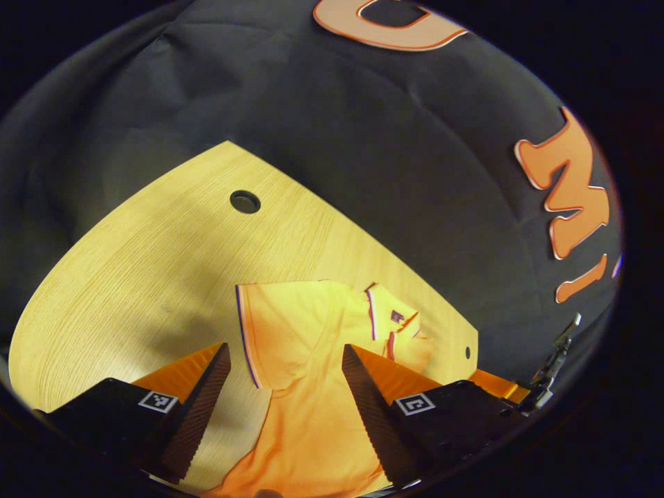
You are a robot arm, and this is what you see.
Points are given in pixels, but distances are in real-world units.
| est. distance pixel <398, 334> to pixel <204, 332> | 13.6 inches |
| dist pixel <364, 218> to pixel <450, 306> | 17.6 inches |
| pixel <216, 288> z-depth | 10.0 inches |
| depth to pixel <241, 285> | 10.8 inches |
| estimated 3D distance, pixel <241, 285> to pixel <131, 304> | 5.9 inches |
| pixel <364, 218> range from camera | 19.1 inches |
